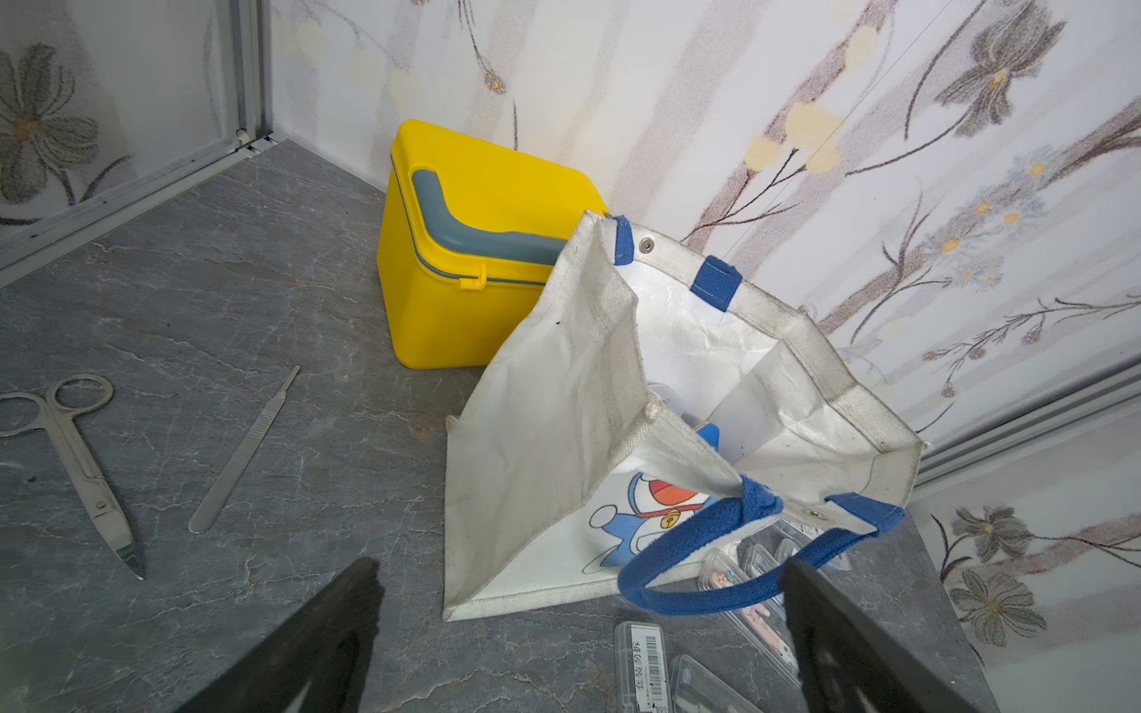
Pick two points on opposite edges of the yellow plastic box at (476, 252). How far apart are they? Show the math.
Real size: about 20.5 cm
Endpoints: (441, 368), (509, 149)
Size in the image = sqrt((509 - 441)^2 + (368 - 149)^2) = 229 px
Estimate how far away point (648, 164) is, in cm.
48.1
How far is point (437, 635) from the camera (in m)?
0.270
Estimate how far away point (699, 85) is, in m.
0.425
